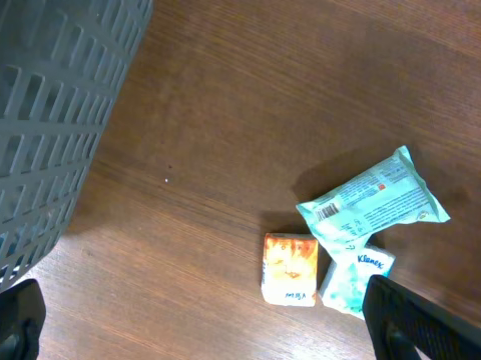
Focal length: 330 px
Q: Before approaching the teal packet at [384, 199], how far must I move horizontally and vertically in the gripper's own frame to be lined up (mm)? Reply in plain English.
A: The alignment correction needed for the teal packet at [384, 199] in the end effector's frame is 175 mm to the right and 85 mm down.
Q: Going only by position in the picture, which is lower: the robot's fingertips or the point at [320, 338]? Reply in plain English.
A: The point at [320, 338] is lower in the picture.
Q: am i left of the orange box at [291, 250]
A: yes
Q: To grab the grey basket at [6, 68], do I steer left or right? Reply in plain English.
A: Relative to the end effector, the grey basket at [6, 68] falls on the left.
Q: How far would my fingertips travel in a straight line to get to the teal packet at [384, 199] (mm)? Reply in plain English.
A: Measured from the fingertips, the teal packet at [384, 199] is 286 mm away.
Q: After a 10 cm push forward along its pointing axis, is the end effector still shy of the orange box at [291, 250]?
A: yes
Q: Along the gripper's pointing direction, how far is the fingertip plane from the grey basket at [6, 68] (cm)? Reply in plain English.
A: Along the gripper's pointing direction, the grey basket at [6, 68] lies ahead of the fingertips by 10.2 cm.
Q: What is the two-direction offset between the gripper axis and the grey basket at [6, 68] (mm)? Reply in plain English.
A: The in-plane displacement from the gripper axis to the grey basket at [6, 68] amounts to 102 mm to the left and 52 mm up.
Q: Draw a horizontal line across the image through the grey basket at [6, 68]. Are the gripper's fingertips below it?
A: Yes.
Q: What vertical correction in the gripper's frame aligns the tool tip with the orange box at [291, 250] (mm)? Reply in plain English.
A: In the gripper's own frame, the vertical correction needed to align with the orange box at [291, 250] is 145 mm down.
